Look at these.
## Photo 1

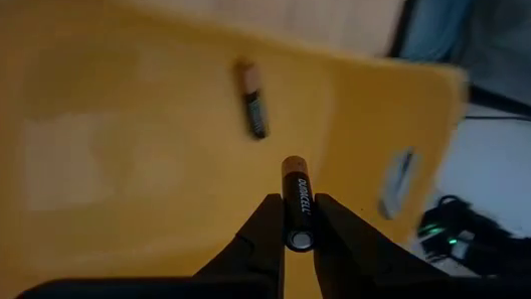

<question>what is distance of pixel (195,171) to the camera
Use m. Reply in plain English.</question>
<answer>0.179 m.</answer>
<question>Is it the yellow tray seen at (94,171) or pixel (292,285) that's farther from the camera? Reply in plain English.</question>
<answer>The farther one is pixel (292,285).</answer>
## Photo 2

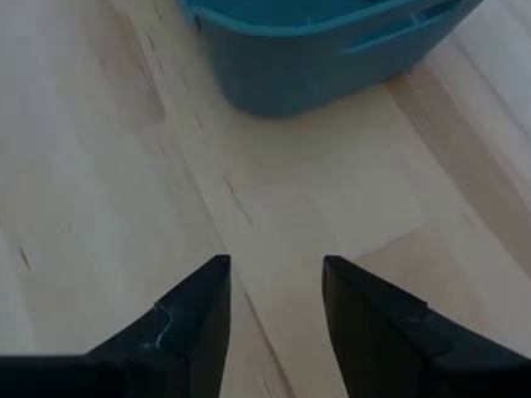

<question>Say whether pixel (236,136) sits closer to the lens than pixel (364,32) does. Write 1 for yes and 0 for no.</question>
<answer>0</answer>
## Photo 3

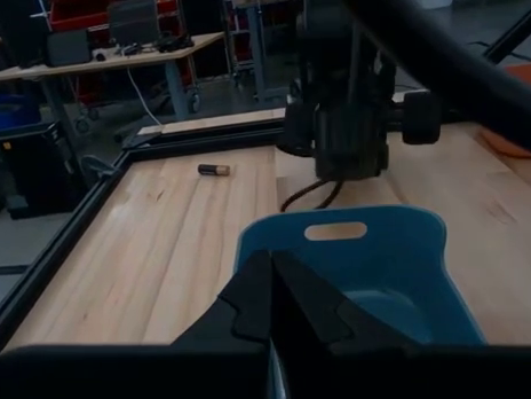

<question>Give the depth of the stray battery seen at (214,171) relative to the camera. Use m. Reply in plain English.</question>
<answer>That's 0.548 m.</answer>
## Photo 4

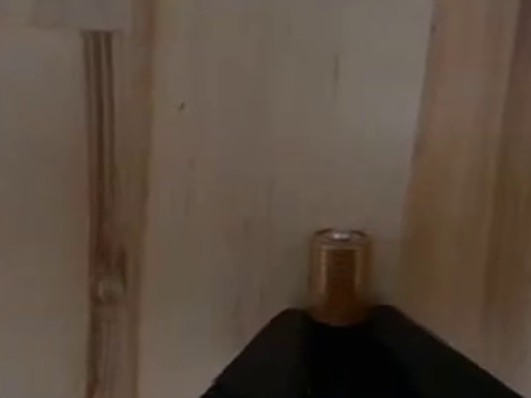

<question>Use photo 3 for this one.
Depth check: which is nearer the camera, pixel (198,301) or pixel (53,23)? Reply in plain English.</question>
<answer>That's pixel (198,301).</answer>
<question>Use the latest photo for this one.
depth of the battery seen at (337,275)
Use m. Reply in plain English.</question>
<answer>Maybe 0.085 m.</answer>
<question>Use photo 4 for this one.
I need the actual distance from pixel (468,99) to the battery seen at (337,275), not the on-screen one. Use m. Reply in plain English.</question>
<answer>Approximately 0.030 m.</answer>
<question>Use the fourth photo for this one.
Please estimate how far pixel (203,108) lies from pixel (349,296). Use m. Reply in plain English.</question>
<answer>Estimated: 0.033 m.</answer>
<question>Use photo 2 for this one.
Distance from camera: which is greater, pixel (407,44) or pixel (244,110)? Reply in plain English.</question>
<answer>pixel (244,110)</answer>
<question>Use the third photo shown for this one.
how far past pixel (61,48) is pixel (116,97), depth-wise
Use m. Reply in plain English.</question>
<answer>My estimate is 0.557 m.</answer>
